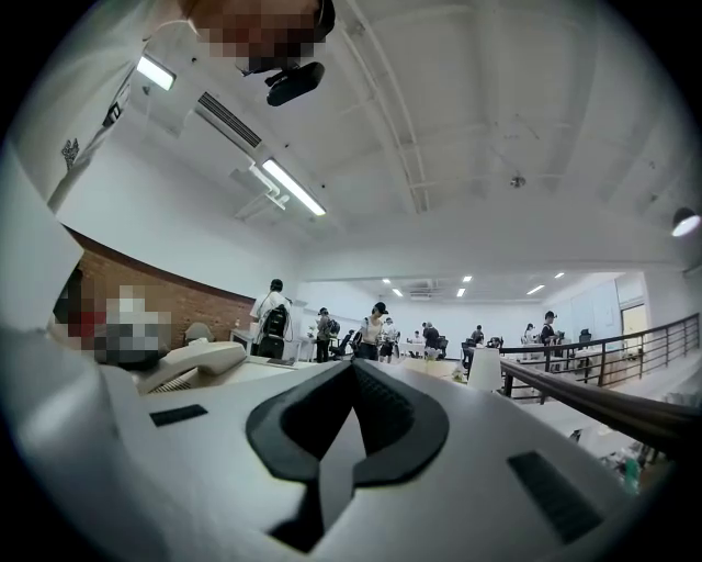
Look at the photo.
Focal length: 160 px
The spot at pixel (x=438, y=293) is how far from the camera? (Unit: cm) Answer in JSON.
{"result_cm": 586.3}

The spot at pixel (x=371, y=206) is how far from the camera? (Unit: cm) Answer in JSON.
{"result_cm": 317.2}

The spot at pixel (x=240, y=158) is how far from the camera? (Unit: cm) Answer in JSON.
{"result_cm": 152.0}

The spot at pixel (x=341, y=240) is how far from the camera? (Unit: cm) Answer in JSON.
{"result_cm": 378.4}

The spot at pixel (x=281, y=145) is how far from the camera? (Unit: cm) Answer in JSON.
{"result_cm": 193.1}

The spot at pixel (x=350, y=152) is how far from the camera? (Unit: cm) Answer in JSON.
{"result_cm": 207.0}

